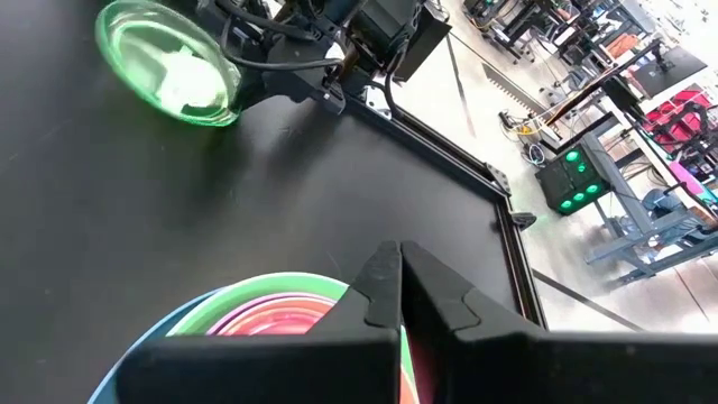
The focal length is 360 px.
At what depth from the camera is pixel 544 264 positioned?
99.23 inches

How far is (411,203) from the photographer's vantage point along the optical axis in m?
0.539

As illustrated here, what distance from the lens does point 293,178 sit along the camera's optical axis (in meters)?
0.431

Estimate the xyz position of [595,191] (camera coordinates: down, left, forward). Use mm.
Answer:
(-74, -1962, 2993)

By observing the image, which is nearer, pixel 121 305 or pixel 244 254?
pixel 121 305

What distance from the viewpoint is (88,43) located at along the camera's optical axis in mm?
373

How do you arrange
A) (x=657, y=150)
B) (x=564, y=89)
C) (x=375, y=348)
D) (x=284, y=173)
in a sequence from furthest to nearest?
(x=564, y=89)
(x=657, y=150)
(x=284, y=173)
(x=375, y=348)

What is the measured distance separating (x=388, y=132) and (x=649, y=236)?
2893 mm

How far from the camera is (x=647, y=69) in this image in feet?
10.626

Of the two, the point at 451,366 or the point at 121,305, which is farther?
the point at 121,305

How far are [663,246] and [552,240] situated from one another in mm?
1005

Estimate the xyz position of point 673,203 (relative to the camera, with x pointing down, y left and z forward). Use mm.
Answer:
(26, -2331, 2664)

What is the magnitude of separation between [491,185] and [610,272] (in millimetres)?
3184

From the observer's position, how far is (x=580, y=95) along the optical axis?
3609mm

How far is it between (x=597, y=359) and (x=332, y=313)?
41 mm

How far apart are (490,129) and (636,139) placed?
1.129m

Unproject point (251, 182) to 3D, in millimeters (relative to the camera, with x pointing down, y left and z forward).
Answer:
(-19, 114, 392)

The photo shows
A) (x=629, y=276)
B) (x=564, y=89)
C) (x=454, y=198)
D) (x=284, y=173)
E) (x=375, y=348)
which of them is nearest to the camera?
(x=375, y=348)

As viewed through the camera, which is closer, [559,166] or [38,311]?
[38,311]

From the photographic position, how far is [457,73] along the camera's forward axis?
3.734 m

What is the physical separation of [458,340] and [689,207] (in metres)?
3.279

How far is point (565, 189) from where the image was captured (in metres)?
3.125

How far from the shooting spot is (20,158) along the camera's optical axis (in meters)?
0.276
